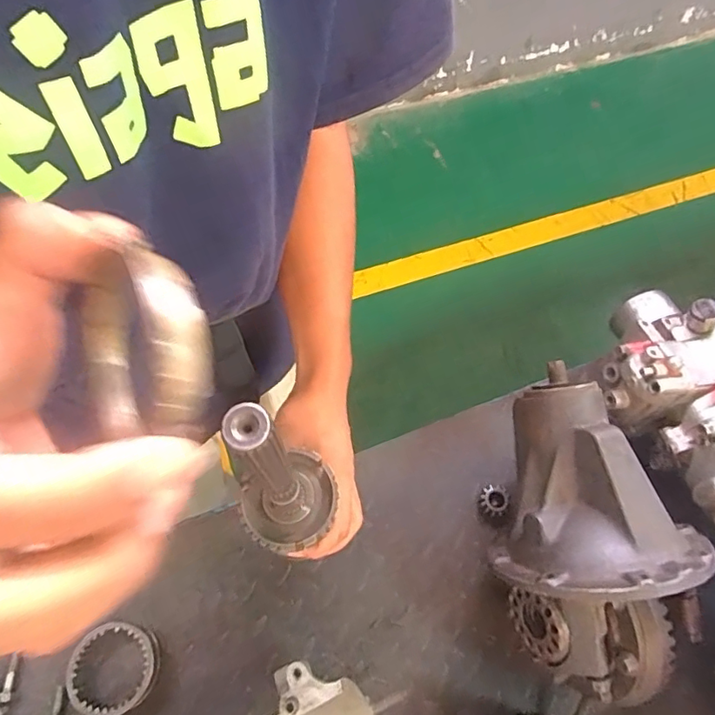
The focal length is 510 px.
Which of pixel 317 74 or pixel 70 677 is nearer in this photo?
pixel 317 74

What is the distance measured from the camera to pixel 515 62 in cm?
181.9

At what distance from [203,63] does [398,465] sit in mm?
464

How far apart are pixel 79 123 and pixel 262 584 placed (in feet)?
1.60

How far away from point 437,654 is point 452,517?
140 millimetres

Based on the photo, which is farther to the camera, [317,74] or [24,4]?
[317,74]

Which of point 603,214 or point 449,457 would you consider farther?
point 603,214

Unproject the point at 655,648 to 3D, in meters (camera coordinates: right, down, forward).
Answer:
(0.241, 0.236, 0.411)

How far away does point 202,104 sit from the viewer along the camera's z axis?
24.8cm

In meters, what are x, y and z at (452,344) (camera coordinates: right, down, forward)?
(0.303, -0.043, 1.618)

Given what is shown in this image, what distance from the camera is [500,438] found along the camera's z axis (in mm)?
613

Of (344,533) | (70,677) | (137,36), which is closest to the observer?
(137,36)

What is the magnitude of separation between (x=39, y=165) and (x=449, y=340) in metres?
1.48

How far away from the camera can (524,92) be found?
1.97 meters

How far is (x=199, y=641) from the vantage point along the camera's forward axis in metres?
0.53

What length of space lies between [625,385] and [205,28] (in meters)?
0.50

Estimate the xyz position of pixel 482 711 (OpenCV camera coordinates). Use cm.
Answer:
(12.7, 36.0, 51.8)

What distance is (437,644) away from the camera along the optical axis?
1.776 feet

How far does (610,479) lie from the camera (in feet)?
1.48

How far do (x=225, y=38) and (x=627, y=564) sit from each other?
18.28 inches

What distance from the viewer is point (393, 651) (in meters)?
0.54

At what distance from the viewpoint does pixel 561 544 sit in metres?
0.45

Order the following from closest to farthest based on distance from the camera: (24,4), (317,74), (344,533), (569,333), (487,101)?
(24,4) < (317,74) < (344,533) < (569,333) < (487,101)
